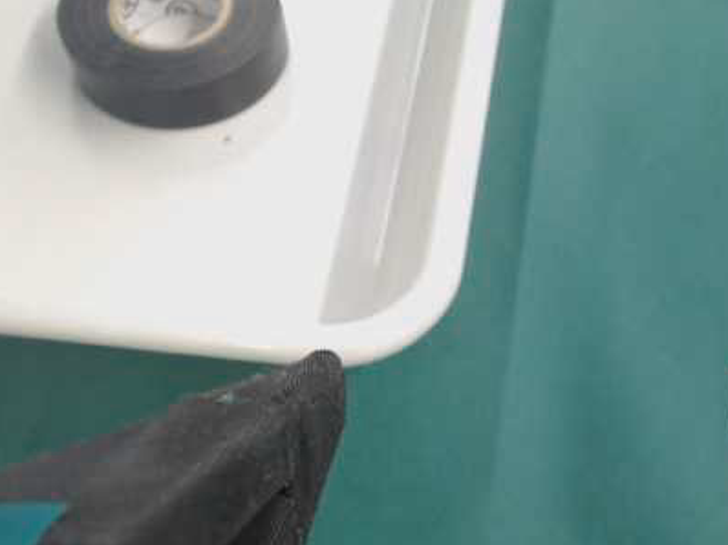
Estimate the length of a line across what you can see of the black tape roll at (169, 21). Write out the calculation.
Real size ≈ 6.4 cm
Edge pixels: (68, 50), (280, 9)
Size in the image = sqrt((280 - 68)^2 + (50 - 9)^2) = 216 px
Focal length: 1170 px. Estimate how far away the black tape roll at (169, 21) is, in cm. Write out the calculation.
Distance from the camera = focal length * real size / size in the image = 1170 * 6.4 / 216 = 34.7 cm
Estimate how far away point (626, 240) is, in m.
0.348
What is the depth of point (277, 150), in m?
0.354
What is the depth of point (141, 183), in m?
0.346
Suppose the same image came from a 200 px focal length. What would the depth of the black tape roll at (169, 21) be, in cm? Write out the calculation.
Distance from the camera = focal length * real size / size in the image = 200 * 6.4 / 216 = 5.9 cm
